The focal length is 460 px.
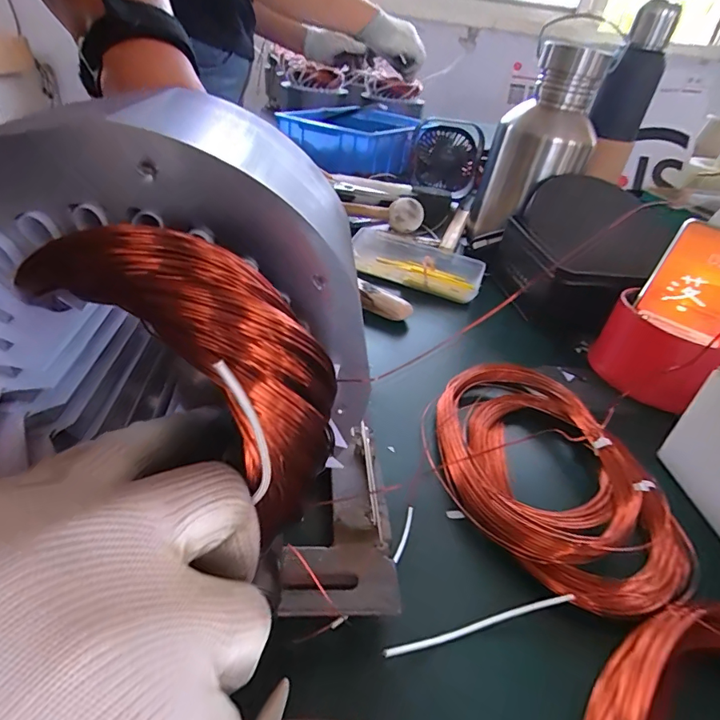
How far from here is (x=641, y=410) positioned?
380 mm

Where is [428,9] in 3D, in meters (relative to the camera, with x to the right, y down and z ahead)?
(0.234, -1.199, 1.560)

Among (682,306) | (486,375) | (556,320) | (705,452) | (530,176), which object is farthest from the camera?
(530,176)

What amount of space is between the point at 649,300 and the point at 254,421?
43.8cm

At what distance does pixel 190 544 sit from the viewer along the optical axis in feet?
0.373

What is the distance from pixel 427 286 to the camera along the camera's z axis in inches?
19.60

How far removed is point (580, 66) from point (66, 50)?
1.842 metres

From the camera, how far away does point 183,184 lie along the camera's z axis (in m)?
0.119

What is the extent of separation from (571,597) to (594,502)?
69 millimetres

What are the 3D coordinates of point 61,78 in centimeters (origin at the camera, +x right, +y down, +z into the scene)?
(-108.3, -101.9, 165.3)

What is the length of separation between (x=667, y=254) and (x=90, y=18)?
1.625ft

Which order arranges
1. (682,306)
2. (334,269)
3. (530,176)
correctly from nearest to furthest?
(334,269) < (682,306) < (530,176)

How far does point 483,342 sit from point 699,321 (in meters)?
0.185

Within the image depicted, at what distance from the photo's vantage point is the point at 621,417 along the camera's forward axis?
1.228 feet

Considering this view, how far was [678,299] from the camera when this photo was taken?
0.414m

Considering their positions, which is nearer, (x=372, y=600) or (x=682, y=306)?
(x=372, y=600)

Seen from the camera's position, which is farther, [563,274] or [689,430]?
[563,274]

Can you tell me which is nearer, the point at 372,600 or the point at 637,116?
the point at 372,600

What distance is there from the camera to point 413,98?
3.468 ft

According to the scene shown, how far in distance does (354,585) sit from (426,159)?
777mm

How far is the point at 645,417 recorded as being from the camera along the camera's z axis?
1.219 feet

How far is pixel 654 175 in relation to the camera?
32.74 inches

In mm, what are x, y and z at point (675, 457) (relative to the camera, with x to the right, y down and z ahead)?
(223, 69, 323)
